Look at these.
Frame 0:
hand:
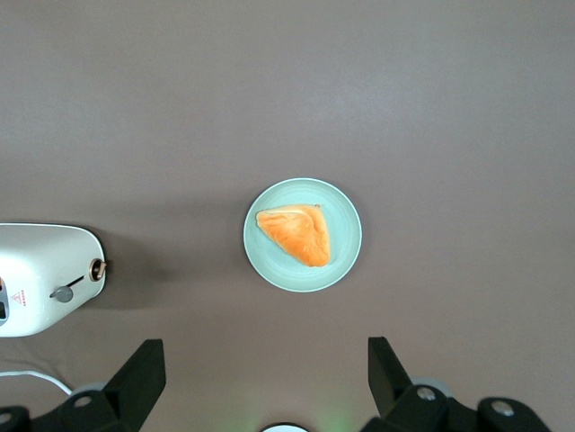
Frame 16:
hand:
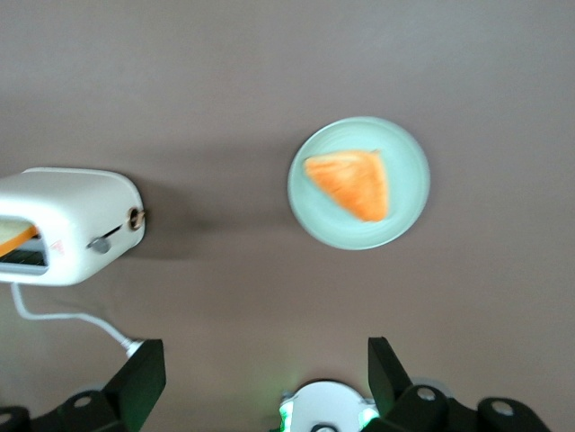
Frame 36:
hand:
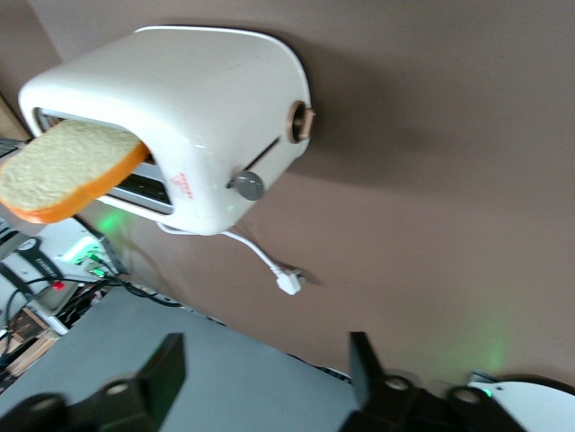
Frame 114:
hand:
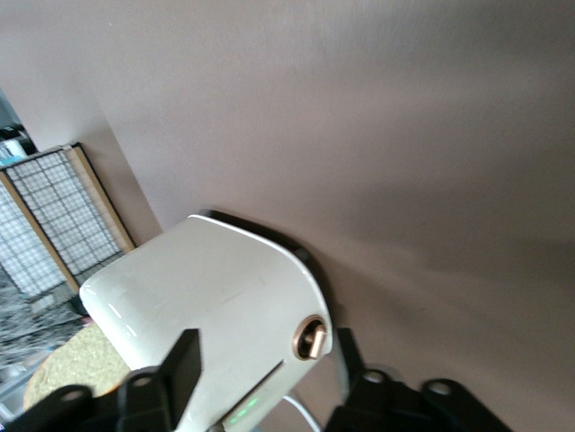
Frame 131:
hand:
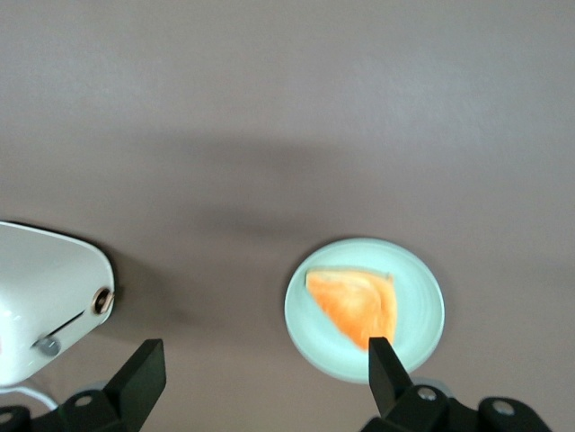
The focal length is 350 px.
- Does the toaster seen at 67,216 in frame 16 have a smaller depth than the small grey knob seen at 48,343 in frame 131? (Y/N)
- N
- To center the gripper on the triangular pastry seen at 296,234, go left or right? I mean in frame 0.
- right
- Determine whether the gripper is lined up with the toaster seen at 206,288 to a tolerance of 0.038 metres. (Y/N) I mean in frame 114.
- N
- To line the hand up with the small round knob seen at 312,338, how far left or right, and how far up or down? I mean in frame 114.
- 0.027 metres right and 0.067 metres down
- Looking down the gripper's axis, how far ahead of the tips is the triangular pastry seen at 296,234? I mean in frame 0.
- around 0.408 metres
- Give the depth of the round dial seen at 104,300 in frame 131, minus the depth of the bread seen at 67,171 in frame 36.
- 0.224 metres
